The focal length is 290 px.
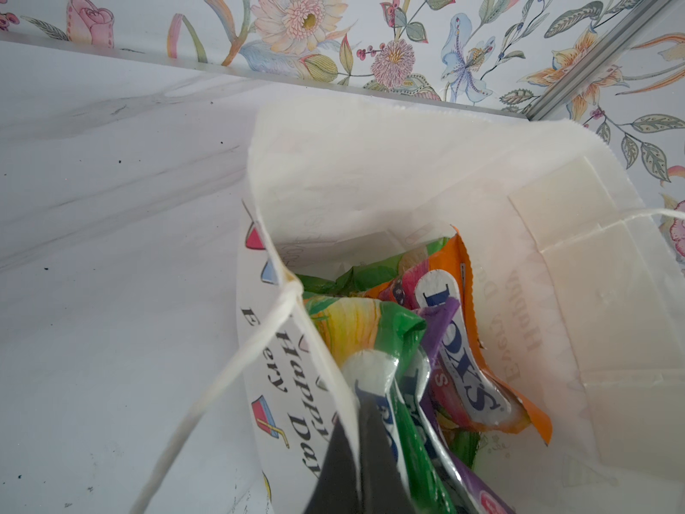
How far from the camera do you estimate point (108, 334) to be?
27.4 cm

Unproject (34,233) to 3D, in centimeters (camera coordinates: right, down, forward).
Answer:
(-28.6, -2.1, 28.5)

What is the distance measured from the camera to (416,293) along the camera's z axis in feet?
0.59

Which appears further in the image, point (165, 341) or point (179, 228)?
point (179, 228)

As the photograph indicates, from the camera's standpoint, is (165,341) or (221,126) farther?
(221,126)

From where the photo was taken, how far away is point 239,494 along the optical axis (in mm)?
262

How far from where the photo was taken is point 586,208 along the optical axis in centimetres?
15.7

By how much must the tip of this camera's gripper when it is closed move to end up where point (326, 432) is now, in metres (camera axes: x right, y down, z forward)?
(-0.011, 0.016, 0.020)

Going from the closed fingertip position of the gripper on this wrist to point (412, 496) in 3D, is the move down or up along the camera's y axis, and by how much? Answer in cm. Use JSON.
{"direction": "down", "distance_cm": 3.6}

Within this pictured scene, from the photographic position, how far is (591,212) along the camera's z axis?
15.6cm

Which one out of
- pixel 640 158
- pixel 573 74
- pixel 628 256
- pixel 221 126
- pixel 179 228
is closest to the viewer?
pixel 628 256

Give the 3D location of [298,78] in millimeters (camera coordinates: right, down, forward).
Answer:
(-77, -294, 504)

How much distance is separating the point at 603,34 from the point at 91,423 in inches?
40.04

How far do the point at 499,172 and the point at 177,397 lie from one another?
316mm

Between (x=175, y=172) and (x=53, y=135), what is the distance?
0.12 metres

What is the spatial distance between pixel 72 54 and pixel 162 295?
31.5 centimetres

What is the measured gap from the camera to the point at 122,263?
29.9 centimetres

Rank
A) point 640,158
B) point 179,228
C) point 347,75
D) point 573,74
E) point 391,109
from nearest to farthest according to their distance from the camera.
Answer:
point 391,109 → point 179,228 → point 347,75 → point 640,158 → point 573,74

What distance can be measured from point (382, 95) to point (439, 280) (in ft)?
1.66

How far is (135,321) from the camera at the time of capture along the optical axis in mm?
284

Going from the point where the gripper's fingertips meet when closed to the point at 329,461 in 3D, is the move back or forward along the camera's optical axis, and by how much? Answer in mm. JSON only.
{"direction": "back", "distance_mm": 26}

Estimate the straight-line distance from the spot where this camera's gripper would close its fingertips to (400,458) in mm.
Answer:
26

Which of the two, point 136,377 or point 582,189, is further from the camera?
point 136,377

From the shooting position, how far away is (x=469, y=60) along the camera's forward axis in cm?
57.7

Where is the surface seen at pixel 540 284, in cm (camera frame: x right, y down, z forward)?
(13.0, 1.6, 18.1)

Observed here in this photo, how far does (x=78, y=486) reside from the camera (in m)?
0.23

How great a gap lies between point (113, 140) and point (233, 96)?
160 millimetres
